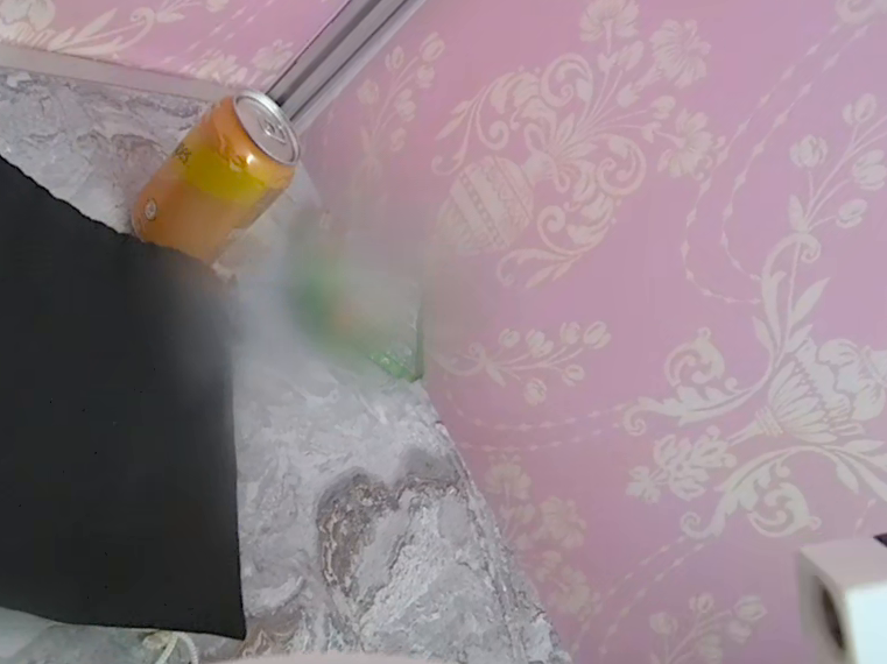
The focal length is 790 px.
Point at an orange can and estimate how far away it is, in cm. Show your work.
Position in the image: (230, 166)
Endpoints: (158, 242), (282, 113)
Apparent size = sqrt((282 - 158)**2 + (242 - 113)**2) = 179 px
True size ~ 11.2 cm
Depth = focal length * true size / apparent size = 790 * 11.2 / 179 = 49.4 cm
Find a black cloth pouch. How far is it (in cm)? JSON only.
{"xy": [13, 466], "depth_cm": 37.5}
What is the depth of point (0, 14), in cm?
52.9
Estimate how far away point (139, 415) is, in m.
0.439
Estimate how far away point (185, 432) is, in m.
0.452
